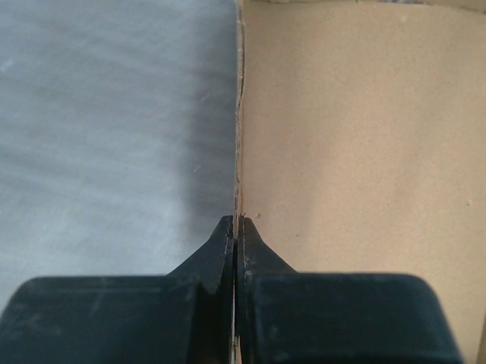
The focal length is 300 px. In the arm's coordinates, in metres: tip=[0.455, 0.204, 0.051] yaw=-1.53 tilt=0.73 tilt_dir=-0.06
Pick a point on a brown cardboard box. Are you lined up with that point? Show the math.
Brown cardboard box: at (361, 157)
Spot straight below the gripper: (230, 207)
Gap right in the image ~ 0.076 m
Gap up in the image ~ 0.031 m
Image right, in the arm's axes = (cos(yaw), sin(yaw)) = (cos(-1.53), sin(-1.53)) = (0.041, -0.999)
Image up, in the arm's axes = (-sin(yaw), cos(yaw)) = (0.999, 0.041)
Move = gap right * image right + gap up * image up = 0.076 * (0.041, -0.999) + 0.031 * (0.999, 0.041) = (0.034, -0.075) m
Target = tip + move = (0.455, 0.204) + (0.034, -0.075) = (0.489, 0.129) m
Distance to move = sqrt(0.034**2 + (-0.075)**2) = 0.082 m
Lined up (within 0.02 m)? 0.082 >= 0.02, so no
